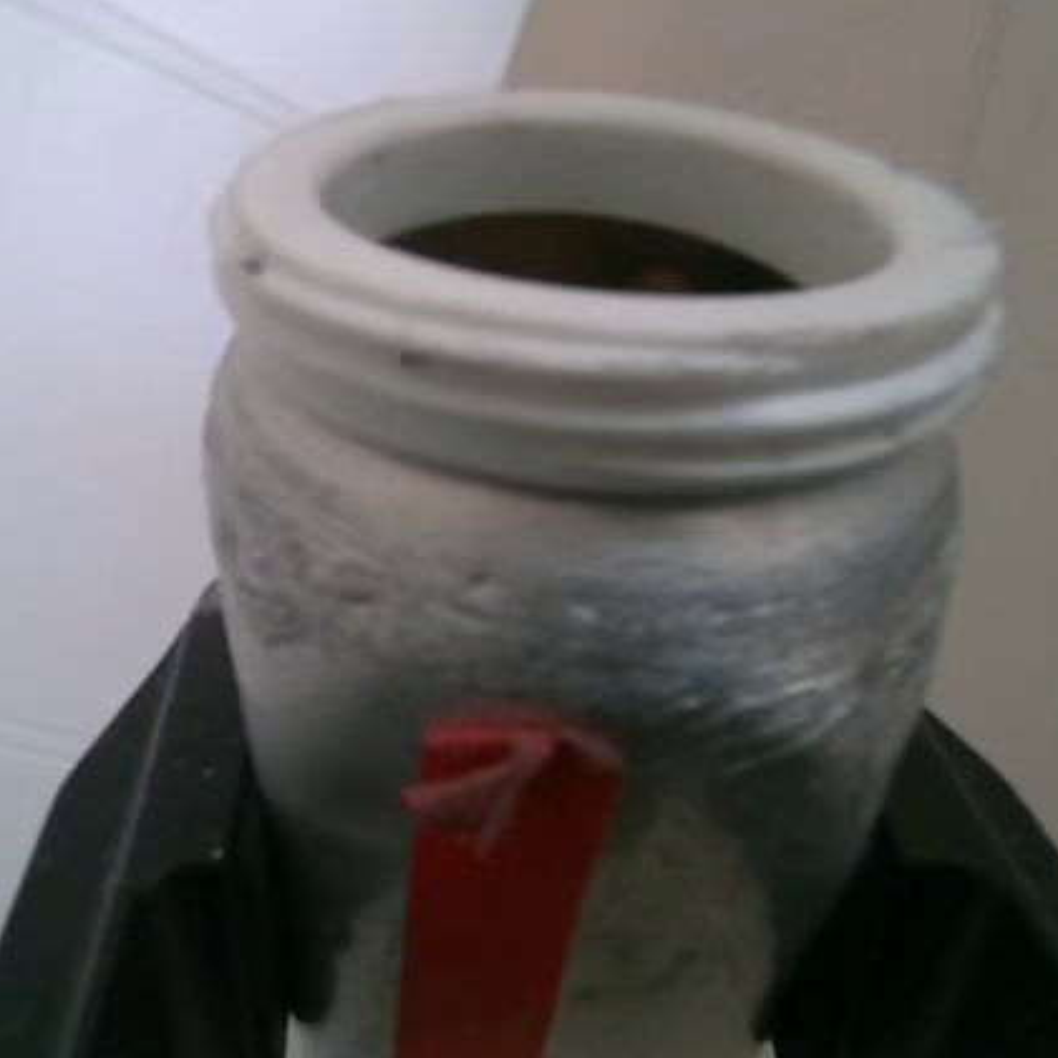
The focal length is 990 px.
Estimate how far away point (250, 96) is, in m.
0.626
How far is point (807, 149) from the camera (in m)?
0.061
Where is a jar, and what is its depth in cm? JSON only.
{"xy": [477, 492], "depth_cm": 5.2}
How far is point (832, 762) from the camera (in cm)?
5.6
